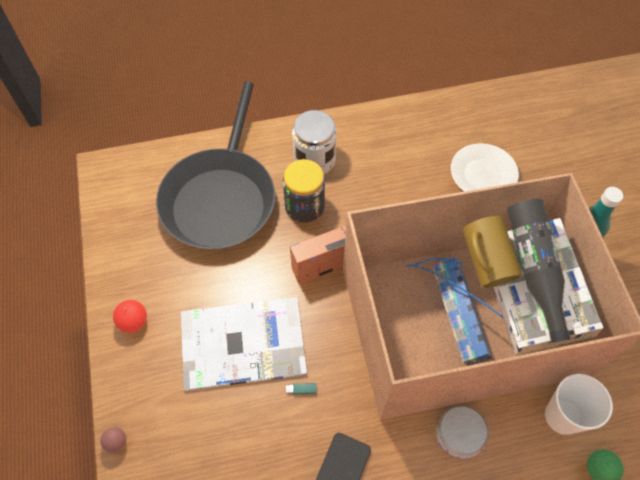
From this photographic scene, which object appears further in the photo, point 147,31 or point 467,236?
point 147,31

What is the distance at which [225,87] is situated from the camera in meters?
2.73

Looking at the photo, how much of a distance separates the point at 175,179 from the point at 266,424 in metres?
0.54

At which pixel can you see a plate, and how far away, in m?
(483,167), 1.396 m

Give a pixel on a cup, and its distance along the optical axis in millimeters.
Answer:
(578,405), 1140 millimeters

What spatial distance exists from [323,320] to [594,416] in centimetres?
49.7

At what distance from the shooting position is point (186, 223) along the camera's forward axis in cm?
132.8

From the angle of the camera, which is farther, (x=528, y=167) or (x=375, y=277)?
(x=528, y=167)

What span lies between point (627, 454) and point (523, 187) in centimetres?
49.1

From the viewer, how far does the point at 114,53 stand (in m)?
2.82

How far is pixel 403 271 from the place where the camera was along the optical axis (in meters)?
1.28

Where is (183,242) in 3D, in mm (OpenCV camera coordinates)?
(-265, 5, 1260)

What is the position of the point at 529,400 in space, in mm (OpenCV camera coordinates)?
(374, 286, 1159)

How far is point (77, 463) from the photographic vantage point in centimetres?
200.3

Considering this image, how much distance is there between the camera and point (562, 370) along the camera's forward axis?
1.09 metres

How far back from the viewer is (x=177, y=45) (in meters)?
2.85

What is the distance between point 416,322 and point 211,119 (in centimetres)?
168.4

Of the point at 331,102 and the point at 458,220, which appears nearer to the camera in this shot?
the point at 458,220

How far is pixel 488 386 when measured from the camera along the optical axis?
1086 millimetres
